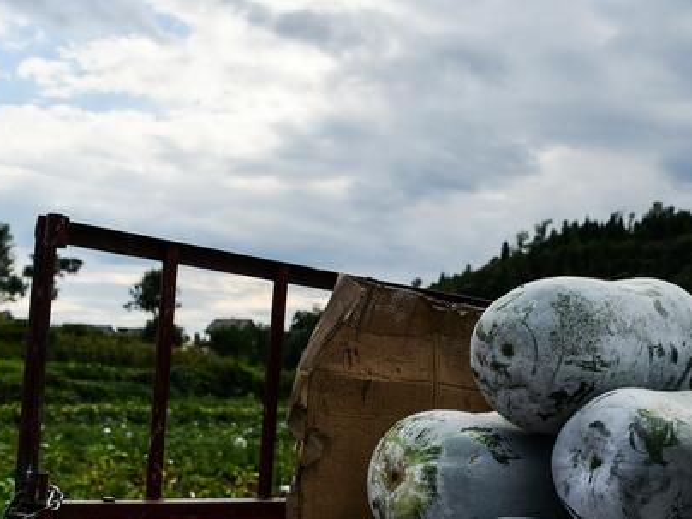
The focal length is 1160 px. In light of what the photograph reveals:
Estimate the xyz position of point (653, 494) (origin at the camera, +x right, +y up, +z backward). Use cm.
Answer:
(62, -47, -227)

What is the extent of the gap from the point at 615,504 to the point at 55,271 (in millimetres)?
1349

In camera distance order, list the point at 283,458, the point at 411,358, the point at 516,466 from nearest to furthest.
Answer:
the point at 516,466 → the point at 411,358 → the point at 283,458

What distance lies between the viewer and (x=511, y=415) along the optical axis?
107 inches

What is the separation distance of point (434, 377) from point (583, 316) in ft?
2.66

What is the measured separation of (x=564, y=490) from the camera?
244 cm

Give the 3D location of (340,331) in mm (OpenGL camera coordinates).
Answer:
(-14, -195, -3168)

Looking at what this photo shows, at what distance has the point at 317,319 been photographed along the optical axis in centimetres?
330

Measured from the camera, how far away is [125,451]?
62.9 feet

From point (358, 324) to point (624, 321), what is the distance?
0.81 m

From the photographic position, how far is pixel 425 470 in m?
2.68

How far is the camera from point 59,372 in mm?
38547

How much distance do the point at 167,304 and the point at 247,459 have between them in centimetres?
1538

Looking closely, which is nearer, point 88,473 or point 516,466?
point 516,466

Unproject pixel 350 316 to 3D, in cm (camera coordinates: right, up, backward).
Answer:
(1, -15, -318)

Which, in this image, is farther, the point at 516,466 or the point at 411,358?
the point at 411,358

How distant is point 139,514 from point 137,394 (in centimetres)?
3576

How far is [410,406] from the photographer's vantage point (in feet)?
10.8

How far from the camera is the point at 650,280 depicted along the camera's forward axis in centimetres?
296

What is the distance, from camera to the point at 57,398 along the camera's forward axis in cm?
3426

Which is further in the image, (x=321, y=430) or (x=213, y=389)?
(x=213, y=389)

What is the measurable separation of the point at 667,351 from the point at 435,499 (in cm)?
66

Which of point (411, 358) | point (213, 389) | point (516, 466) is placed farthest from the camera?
point (213, 389)
